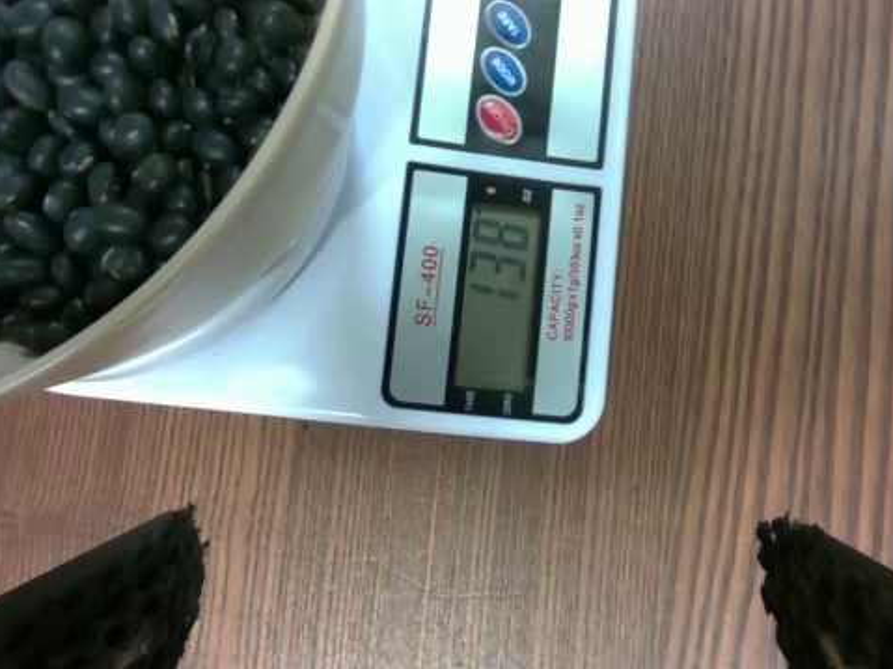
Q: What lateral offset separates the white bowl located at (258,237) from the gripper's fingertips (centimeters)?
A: 4.0 centimetres left
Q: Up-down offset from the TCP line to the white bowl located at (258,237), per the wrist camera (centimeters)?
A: 4.2 centimetres up
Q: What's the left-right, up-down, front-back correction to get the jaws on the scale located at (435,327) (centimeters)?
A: 1.7 centimetres left / 0.1 centimetres up / 8.0 centimetres forward
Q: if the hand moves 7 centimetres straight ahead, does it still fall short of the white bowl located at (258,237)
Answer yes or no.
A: no
